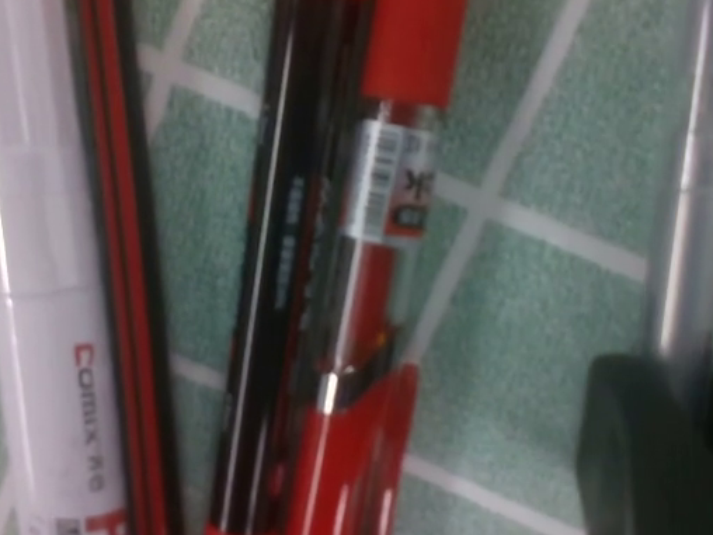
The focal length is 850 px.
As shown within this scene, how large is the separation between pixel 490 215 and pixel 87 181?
0.181 ft

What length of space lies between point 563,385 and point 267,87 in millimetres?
59

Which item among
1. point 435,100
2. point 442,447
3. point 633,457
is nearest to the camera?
point 633,457

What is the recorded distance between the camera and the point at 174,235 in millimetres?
121

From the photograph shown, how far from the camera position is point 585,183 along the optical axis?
0.385 feet

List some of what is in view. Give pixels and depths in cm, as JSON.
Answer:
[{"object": "pen", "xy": [708, 156], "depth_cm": 11.3}]

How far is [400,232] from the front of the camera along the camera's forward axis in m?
0.110

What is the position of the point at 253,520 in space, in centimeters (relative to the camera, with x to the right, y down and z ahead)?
(-1.4, 3.5, 11.9)

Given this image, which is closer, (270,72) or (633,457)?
(633,457)

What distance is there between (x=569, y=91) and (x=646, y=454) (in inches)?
2.03

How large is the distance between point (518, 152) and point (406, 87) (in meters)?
0.022

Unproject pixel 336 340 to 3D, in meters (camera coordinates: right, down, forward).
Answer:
(-0.003, 0.010, 0.114)

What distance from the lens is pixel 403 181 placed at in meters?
0.110

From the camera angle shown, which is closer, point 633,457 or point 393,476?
point 633,457

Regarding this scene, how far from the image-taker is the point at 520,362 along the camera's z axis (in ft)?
0.402

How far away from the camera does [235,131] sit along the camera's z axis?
0.118m

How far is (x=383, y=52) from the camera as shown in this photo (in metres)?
0.103

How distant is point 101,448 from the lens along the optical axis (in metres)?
0.117
